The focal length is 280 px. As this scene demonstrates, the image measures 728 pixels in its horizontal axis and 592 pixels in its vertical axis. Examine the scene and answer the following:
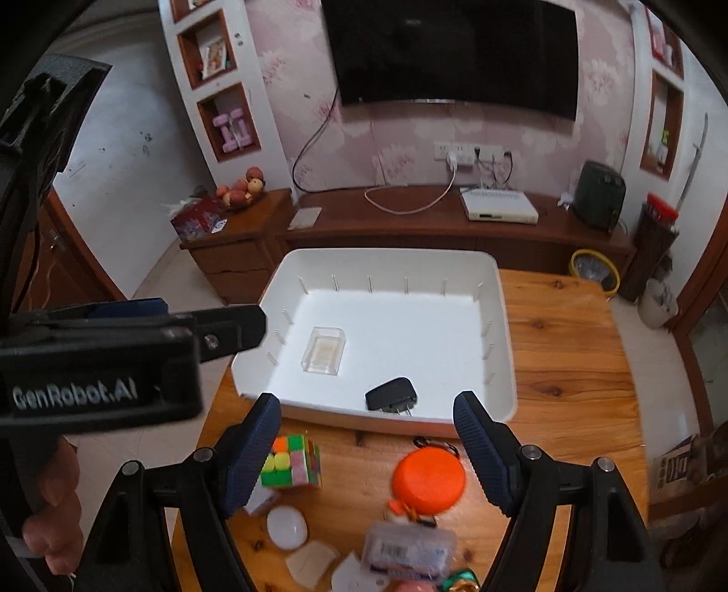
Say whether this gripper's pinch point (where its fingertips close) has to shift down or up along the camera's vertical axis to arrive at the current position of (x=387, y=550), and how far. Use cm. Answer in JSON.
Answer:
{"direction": "down", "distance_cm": 17.8}

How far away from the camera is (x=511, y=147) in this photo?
1.01m

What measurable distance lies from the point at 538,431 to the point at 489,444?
0.29 m

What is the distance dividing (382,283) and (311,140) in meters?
1.13

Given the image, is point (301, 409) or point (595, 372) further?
point (595, 372)

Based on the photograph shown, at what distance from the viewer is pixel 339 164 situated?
4.086 feet

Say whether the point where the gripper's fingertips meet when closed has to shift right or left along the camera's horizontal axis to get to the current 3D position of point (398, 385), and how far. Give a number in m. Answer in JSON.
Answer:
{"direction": "right", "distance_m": 0.035}

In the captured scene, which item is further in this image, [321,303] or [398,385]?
[321,303]

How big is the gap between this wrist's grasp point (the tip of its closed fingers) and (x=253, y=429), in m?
0.06

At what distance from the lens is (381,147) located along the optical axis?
114.5cm

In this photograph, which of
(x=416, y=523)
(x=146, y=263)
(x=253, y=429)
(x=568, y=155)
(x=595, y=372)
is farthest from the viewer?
(x=146, y=263)

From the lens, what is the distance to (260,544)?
0.24 m

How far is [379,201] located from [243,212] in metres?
0.64

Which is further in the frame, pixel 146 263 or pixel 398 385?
pixel 146 263

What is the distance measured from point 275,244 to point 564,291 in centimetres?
111.5

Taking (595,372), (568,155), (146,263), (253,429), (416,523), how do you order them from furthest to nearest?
(146,263) > (568,155) > (595,372) > (416,523) > (253,429)

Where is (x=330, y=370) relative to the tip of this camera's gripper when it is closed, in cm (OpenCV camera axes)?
(-5.2, 2.9, 24.8)

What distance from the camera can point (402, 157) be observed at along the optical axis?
1173 millimetres

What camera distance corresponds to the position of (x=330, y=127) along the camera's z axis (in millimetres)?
1083

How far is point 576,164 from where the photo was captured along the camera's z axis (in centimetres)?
95.3

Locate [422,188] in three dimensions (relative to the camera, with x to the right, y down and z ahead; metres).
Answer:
(0.271, -0.659, 1.252)

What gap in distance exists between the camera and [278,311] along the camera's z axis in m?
0.40

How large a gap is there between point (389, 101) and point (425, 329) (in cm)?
106.7

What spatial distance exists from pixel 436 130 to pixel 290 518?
139.7cm

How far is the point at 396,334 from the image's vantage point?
1.314 feet

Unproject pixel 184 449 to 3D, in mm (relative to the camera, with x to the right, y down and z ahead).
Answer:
(-815, 562, 959)

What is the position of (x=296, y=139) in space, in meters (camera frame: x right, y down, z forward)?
(-0.350, -0.904, 1.145)
